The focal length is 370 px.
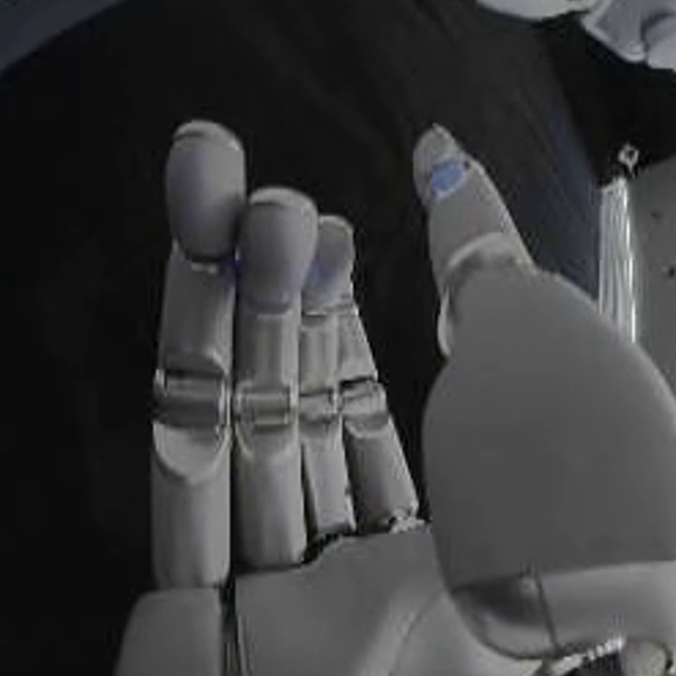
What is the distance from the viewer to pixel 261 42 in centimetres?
73.7

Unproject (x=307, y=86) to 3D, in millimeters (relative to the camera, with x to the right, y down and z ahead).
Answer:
(-88, -471, 804)

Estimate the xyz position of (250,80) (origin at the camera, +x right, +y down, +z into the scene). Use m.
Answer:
(-0.203, -0.428, 0.714)

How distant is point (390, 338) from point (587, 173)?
86.37 inches

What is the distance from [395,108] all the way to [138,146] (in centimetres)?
71.4

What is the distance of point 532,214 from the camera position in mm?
1441

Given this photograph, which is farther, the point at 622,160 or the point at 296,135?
the point at 622,160

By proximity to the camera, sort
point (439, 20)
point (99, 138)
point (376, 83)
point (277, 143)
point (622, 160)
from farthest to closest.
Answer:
point (622, 160)
point (439, 20)
point (376, 83)
point (277, 143)
point (99, 138)

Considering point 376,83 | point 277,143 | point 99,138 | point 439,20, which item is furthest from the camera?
point 439,20

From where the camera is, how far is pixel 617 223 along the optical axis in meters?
1.927

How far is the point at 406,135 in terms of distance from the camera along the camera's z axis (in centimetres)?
99.3

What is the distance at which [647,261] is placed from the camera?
1.594 meters

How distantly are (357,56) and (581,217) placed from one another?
1.690 meters

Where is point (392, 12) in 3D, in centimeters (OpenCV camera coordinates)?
(14.5, -87.7, 105.1)

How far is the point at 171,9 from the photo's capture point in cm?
61.2

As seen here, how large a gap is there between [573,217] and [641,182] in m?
0.850

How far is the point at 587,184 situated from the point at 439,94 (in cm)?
159.5

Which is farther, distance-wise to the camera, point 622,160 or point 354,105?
point 622,160

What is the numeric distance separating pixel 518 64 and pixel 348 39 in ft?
4.435

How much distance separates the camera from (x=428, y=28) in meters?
1.169

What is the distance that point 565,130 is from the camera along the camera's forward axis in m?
1.941

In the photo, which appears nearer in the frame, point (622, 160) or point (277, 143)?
point (277, 143)

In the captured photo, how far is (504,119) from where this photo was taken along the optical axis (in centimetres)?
143.0
